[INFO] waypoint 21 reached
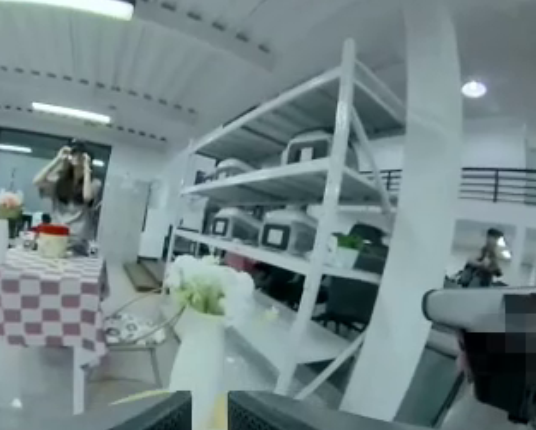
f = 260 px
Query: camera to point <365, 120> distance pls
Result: Around 1.49 m.
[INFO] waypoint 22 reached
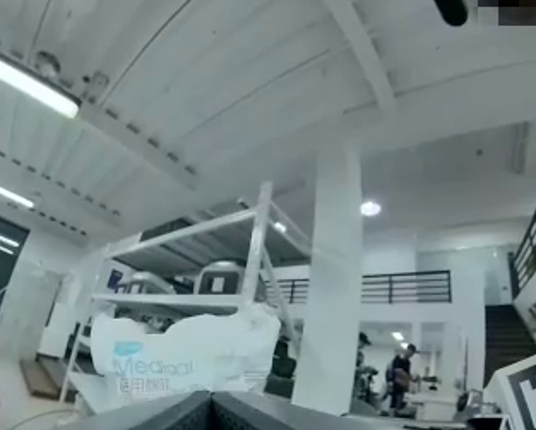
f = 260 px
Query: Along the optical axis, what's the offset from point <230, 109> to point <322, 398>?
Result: Around -0.99 m.
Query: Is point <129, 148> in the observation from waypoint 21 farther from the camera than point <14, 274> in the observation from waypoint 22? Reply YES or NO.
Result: YES.
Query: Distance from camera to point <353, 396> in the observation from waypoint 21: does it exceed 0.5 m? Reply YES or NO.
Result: YES.
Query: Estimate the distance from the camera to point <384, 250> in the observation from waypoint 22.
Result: Around 7.06 m.
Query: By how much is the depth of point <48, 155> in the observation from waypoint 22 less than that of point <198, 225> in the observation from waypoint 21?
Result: 3.33 m.
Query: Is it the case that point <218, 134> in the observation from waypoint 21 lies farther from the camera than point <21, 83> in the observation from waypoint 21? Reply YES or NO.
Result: NO.
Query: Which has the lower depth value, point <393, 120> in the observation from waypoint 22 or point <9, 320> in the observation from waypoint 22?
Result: Point <393, 120> in the observation from waypoint 22.
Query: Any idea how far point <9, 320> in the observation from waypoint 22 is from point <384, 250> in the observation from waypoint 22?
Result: Around 8.68 m.
